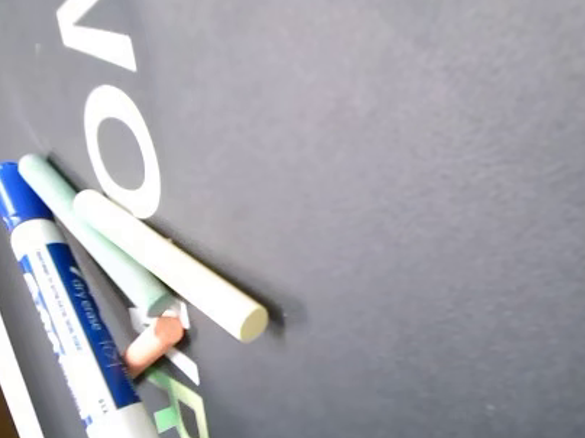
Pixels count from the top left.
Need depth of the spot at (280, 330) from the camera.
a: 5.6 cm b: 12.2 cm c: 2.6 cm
b

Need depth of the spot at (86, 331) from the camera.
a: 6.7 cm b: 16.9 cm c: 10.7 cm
b

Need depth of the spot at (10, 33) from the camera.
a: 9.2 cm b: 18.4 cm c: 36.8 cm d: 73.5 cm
b

